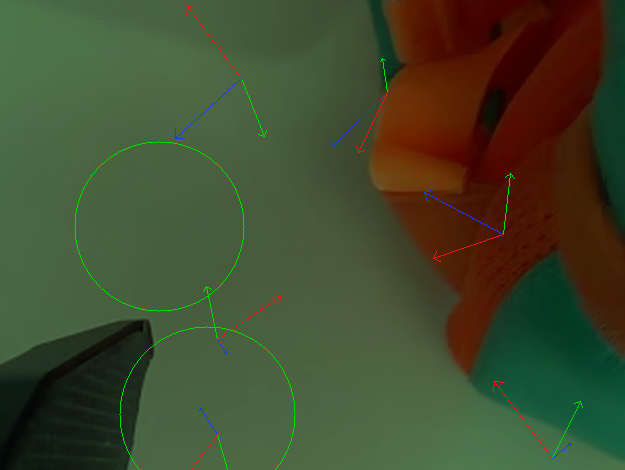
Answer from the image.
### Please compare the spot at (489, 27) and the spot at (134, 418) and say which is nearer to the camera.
spot at (134, 418)

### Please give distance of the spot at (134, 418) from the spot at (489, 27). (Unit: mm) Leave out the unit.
142

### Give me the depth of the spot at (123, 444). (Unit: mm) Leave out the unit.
95

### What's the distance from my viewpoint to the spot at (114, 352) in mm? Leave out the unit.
92

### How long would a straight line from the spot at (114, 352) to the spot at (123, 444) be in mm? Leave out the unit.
12

